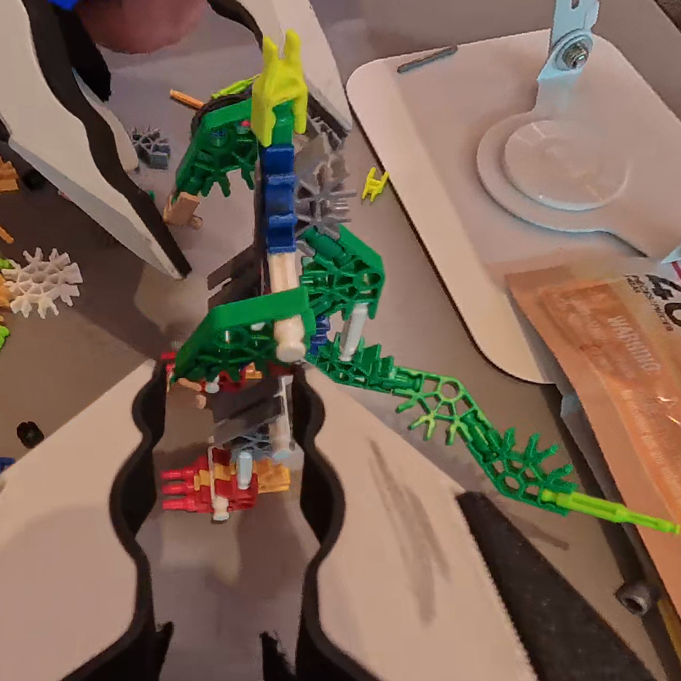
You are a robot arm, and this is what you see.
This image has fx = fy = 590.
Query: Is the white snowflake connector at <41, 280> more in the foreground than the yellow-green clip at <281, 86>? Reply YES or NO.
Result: NO
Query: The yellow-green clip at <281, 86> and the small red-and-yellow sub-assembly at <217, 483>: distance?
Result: Around 13.5cm
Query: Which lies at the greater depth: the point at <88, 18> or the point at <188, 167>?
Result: The point at <88, 18>
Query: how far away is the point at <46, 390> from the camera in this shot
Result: Around 23.6cm
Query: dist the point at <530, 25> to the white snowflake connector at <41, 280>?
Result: Around 34.1cm
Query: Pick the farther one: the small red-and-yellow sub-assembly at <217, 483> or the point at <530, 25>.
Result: The point at <530, 25>
